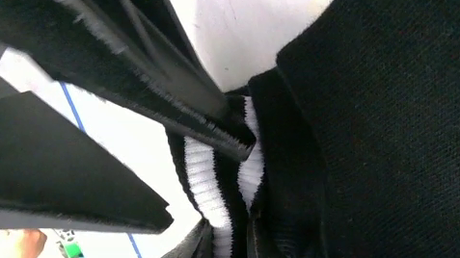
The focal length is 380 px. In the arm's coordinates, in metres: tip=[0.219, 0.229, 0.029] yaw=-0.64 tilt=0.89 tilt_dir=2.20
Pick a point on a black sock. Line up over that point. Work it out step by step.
Black sock: pixel (411, 120)
Where the gripper would land: (256, 208)
Error right in the image ≈ 0.051 m
Error up in the image ≈ 0.060 m
Image right, in the arm's axes = (cos(yaw), sin(yaw)) = (cos(-0.64), sin(-0.64)) = (0.802, -0.597)
Image up, in the arm's axes = (-sin(yaw), cos(yaw)) = (0.597, 0.802)
Move = error right · image right + error up · image up = 0.051 · (0.802, -0.597) + 0.060 · (0.597, 0.802) = (0.077, 0.018) m
Goal = tip + move = (0.219, 0.229) + (0.077, 0.018) = (0.296, 0.247) m
Distance to move = √(0.077² + 0.018²) = 0.079 m
Lined up before the move (within 0.02 m)? 0.079 ≥ 0.02, so no
